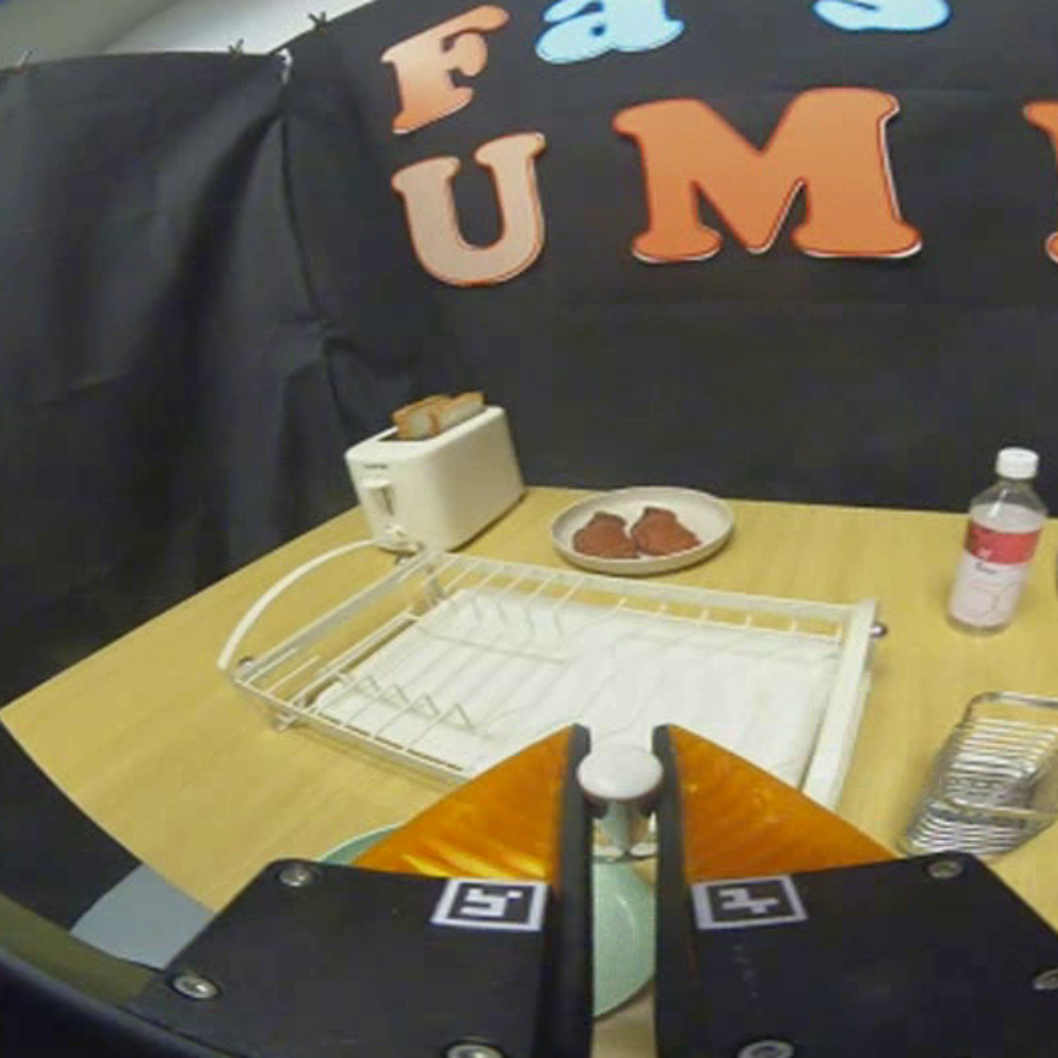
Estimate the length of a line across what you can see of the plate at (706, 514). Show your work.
Real size: about 20.1 cm
Opposite edges: (553, 531), (732, 531)
Size in pixels = 732 - 553 = 179 px
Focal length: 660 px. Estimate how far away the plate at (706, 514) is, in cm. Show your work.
Distance from the camera = focal length * real size / size in pixels = 660 * 20.1 / 179 = 74.1 cm
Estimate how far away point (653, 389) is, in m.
0.90
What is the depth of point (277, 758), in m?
0.42
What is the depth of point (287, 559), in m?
0.75
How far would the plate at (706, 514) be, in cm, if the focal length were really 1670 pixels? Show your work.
Distance from the camera = focal length * real size / size in pixels = 1670 * 20.1 / 179 = 187.5 cm
